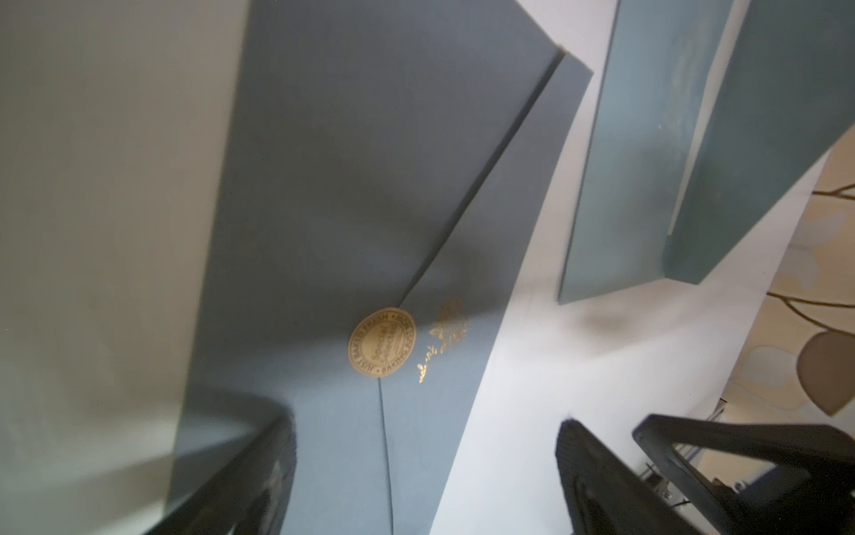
How much should the claw move across and up or down to aim at the round gold seal?
15 mm to the left; 18 mm up.

How far should I advance the hand so its fingertips are level with the round gold seal?
20 mm.

